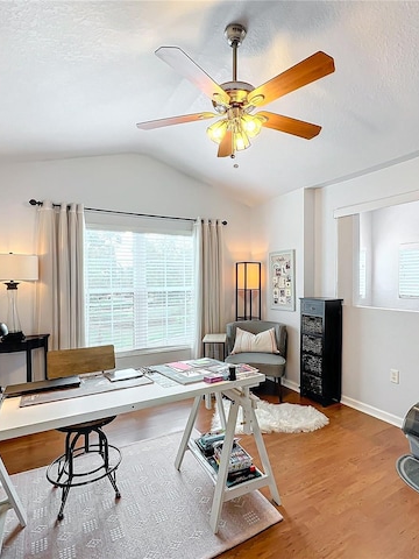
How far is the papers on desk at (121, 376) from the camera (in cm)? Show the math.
Opposite edges: (105, 377), (142, 372)
Actual span: about 23.5 cm
Span in the image = sqrt((142 - 105)^2 + (377 - 372)^2) = 37 px
Focal length: about 330 px
Depth = focal length * actual span / span in the image = 330 * 23.5 / 37 = 209.6 cm
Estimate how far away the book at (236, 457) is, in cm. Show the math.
Opposite edges: (212, 457), (251, 457)
Actual span: about 24.8 cm
Span in the image = 251 - 212 = 39 px
Depth = focal length * actual span / span in the image = 330 * 24.8 / 39 = 209.8 cm
